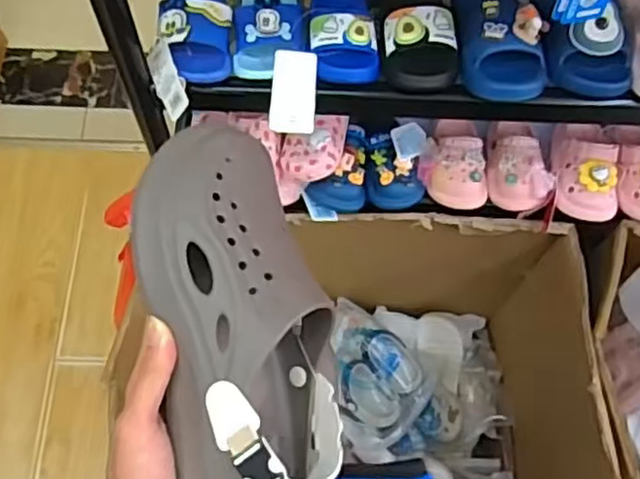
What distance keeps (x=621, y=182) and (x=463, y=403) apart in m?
0.547

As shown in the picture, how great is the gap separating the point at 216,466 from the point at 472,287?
1003 millimetres

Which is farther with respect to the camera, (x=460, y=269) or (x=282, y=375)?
(x=460, y=269)

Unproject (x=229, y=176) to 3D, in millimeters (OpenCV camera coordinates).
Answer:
(-59, -41, 448)

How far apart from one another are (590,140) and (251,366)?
801 millimetres

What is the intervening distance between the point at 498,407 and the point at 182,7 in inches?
38.08

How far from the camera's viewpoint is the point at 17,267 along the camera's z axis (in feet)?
5.646

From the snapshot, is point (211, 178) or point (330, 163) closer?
point (211, 178)

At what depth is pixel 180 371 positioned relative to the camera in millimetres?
417

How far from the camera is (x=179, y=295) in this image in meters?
0.416

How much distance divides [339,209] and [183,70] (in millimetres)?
321

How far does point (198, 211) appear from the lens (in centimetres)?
42.5

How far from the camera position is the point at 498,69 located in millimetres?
770

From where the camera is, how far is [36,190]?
1.803 metres

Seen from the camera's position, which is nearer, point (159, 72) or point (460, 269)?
point (159, 72)

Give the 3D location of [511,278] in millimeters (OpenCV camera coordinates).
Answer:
(358, 74, 1290)

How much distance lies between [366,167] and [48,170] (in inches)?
45.53

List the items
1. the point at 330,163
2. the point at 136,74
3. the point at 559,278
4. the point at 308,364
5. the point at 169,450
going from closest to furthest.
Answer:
the point at 169,450 → the point at 308,364 → the point at 136,74 → the point at 330,163 → the point at 559,278

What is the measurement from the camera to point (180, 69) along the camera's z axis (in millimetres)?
759

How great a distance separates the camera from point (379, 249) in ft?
4.496

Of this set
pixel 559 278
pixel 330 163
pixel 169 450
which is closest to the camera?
pixel 169 450

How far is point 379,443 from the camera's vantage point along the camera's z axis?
3.910 ft

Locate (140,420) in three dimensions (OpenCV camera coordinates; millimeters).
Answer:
(-104, 105, 397)
